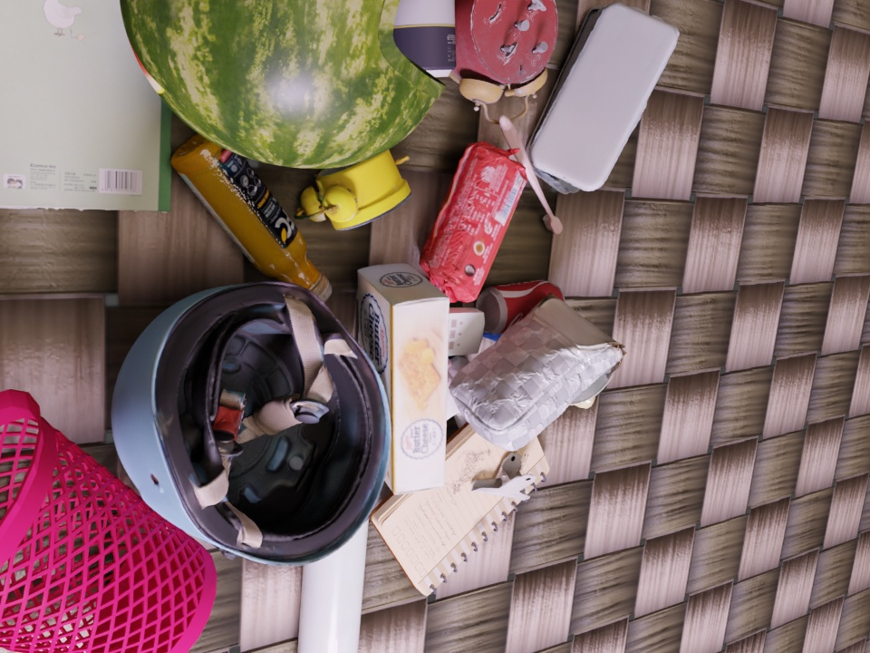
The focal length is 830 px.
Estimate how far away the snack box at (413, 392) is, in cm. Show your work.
Edge pixels: (402, 264), (405, 494)
True span across the line of sight ≈ 22.8 cm
Span in the image = √((405 - 402)² + (494 - 264)²) = 230 px
Depth = focal length · true span / span in the image = 830 · 22.8 / 230 = 82.3 cm
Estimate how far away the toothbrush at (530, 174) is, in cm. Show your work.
Edge pixels: (502, 115), (558, 234)
True span across the line of sight ≈ 14.4 cm
Span in the image = √((558 - 502)² + (234 - 115)²) = 132 px
Depth = focal length · true span / span in the image = 830 · 14.4 / 132 = 90.5 cm
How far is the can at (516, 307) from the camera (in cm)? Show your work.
Edge pixels: (484, 334), (561, 291)
True span across the line of sight ≈ 10.1 cm
Span in the image = √((561 - 484)² + (334 - 291)²) = 88 px
Depth = focal length · true span / span in the image = 830 · 10.1 / 88 = 95.3 cm
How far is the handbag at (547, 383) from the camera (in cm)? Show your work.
Edge pixels: (473, 429), (594, 324)
True span across the line of sight ≈ 17.2 cm
Span in the image = √((594 - 473)² + (429 - 324)²) = 160 px
Depth = focal length · true span / span in the image = 830 · 17.2 / 160 = 89.2 cm
